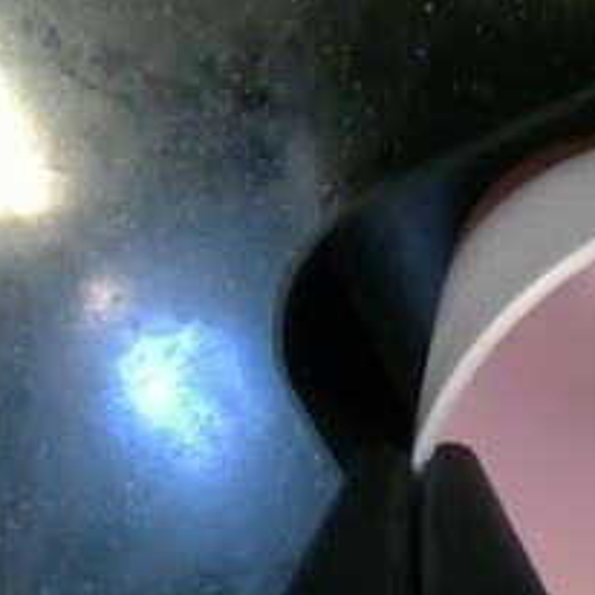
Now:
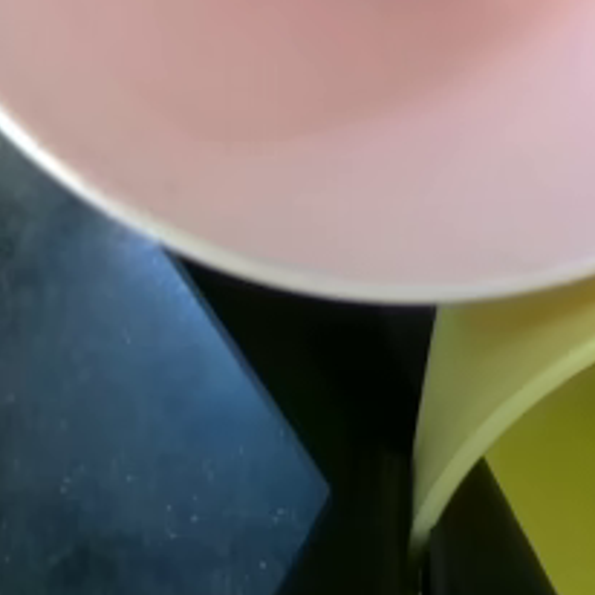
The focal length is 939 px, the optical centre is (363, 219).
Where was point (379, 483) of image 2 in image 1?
on the gripper
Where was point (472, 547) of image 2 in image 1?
on the gripper
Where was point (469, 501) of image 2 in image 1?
on the gripper
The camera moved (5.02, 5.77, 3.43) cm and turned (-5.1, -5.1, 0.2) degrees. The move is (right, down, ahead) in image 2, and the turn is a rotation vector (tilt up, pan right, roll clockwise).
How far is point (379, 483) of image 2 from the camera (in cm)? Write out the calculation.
In image 1: it moves with the camera, so can't triangulate
Depth ≈ 8.9 cm
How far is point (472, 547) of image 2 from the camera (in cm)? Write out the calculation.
In image 1: it moves with the camera, so can't triangulate
Depth ≈ 7.8 cm
